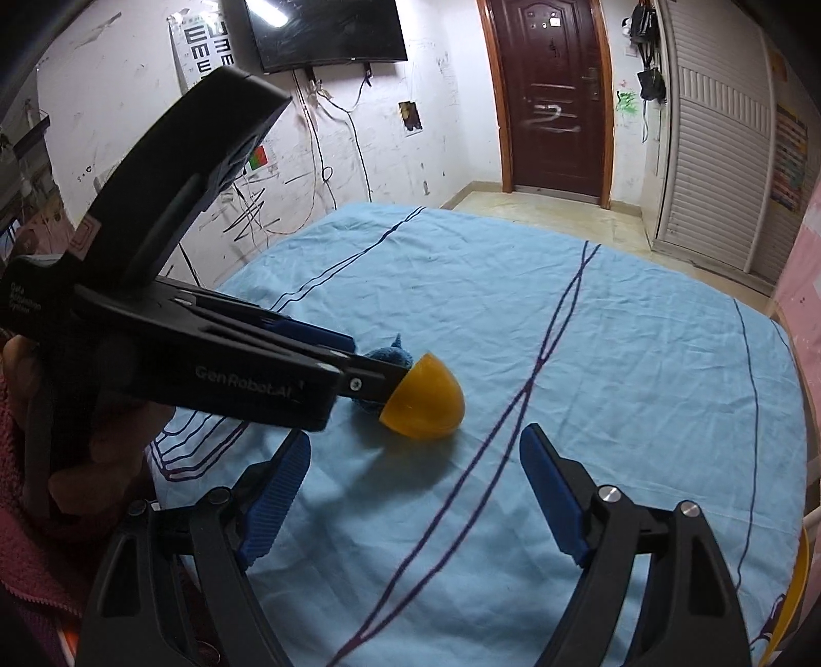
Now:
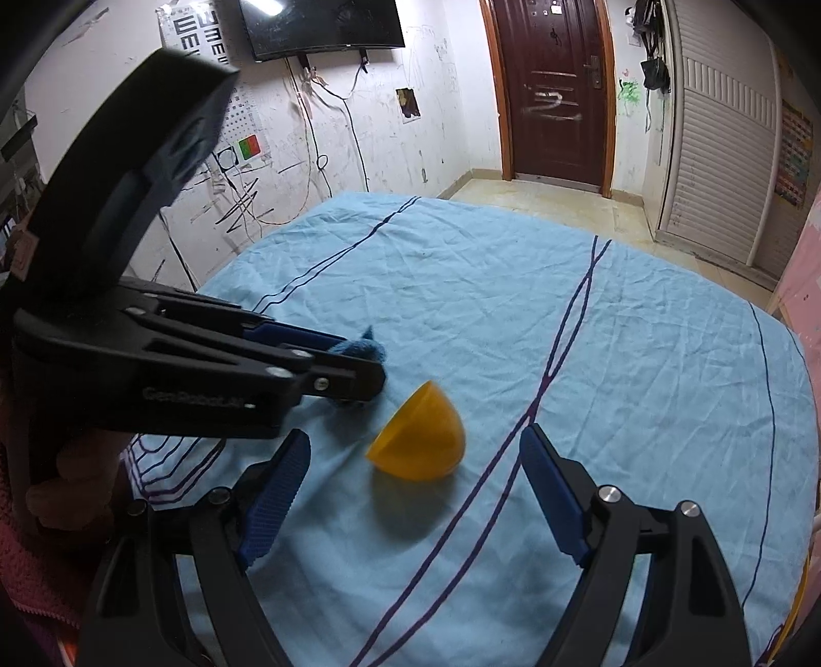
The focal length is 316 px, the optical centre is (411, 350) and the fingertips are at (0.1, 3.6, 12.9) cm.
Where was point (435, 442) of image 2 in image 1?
[439, 406]
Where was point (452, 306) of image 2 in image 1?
[456, 302]
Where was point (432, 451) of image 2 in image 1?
[436, 414]
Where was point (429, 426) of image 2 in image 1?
[433, 392]
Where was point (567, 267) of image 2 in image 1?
[559, 268]
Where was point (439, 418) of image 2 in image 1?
[441, 385]
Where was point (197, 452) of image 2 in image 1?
[220, 431]
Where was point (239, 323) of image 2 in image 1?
[261, 319]
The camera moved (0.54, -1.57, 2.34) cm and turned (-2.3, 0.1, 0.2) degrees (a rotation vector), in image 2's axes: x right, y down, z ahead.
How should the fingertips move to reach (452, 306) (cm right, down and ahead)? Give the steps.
Match in image 1: (456, 302)
Lens distortion: small
With the camera's turn undone = (456, 302) rotated by (2.3, -0.1, -0.2) degrees = (456, 289)
Parallax in y = 289 - 306 = -17 px
Pixels from centre = 289 - 350 = -61 px
Depth = (focal length * move down - pixels from centre * move ahead) / parallax = (316 * (-1.57) - (-61) * 2.34) / (-17) = (-496.12 - (-142.74)) / (-17) = -353.38 / (-17) = 20.8 cm
Right of the camera = (x - centre x) * depth / focal length = (452 - 411) * 20.8 / 316 = 2.7 cm
Down from the camera = (y - centre y) * depth / focal length = (306 - 350) * 20.8 / 316 = -2.9 cm
Offset = (right, down, depth) - fingertips = (2.7, -2.9, 20.8) - (0.1, 3.6, 12.9) = (2.6, -6.5, 7.9) cm
Between the fingers? no
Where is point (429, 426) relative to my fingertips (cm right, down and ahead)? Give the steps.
Match in image 1: (433, 392)
Lens distortion: small
With the camera's turn undone = (433, 392) rotated by (2.3, -0.1, -0.2) degrees = (432, 379)
Parallax in y = 379 - 426 = -47 px
Pixels from centre = 379 - 350 = 29 px
Depth = (focal length * move down - pixels from centre * move ahead) / parallax = (316 * (-1.57) - 29 * 2.34) / (-47) = (-496.12 - 67.86) / (-47) = -563.98 / (-47) = 12.0 cm
Right of the camera = (x - centre x) * depth / focal length = (429 - 411) * 12.0 / 316 = 0.7 cm
Down from the camera = (y - centre y) * depth / focal length = (426 - 350) * 12.0 / 316 = 2.9 cm
Offset = (right, down, depth) - fingertips = (0.7, 2.9, 12.0) - (0.1, 3.6, 12.9) = (0.6, -0.7, -0.9) cm
Between the fingers? yes
